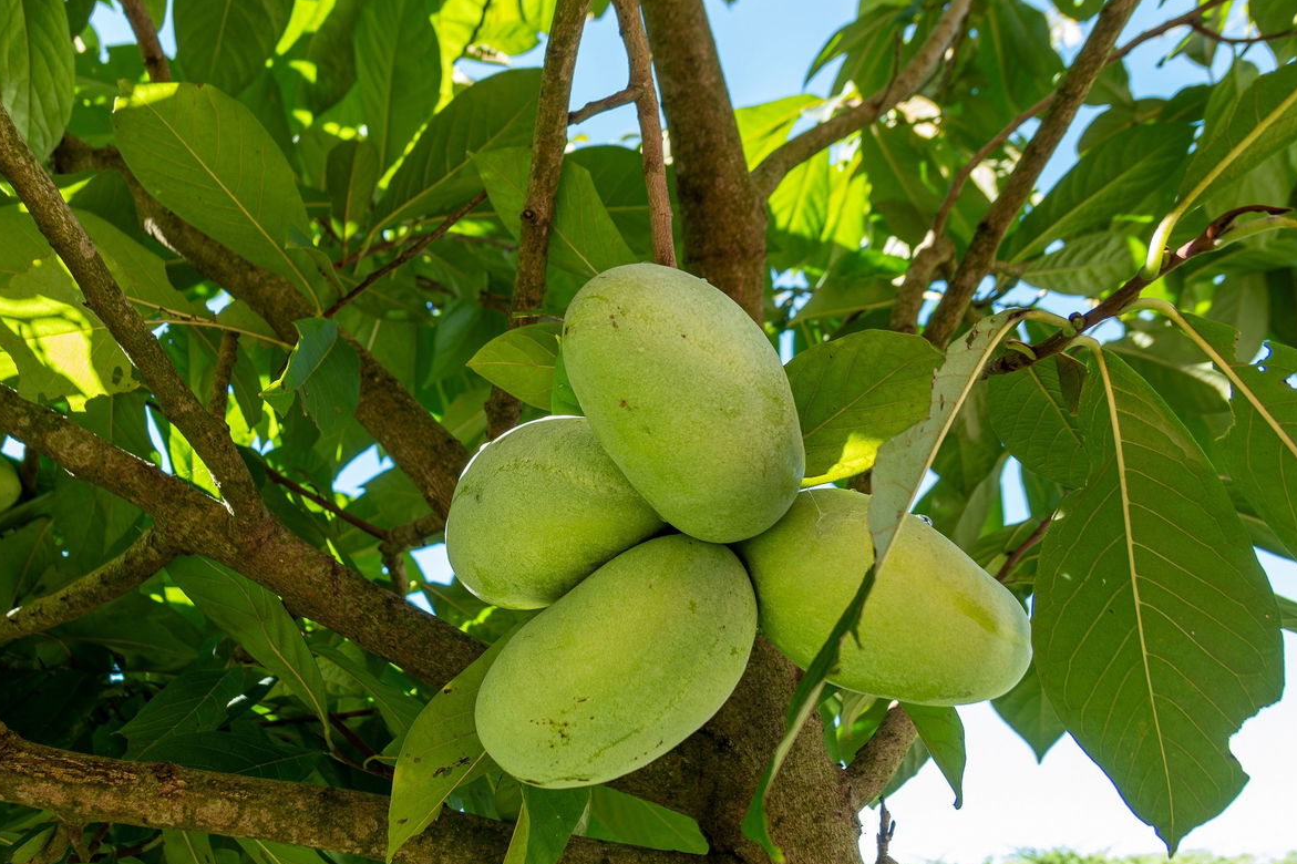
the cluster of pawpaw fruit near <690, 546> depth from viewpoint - 18.8 inches
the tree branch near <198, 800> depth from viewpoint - 23.2 inches
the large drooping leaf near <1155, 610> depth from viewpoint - 21.4 inches
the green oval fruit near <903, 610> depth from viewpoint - 18.0 inches
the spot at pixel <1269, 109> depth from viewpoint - 21.8 inches
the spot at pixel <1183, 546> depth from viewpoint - 21.1 inches
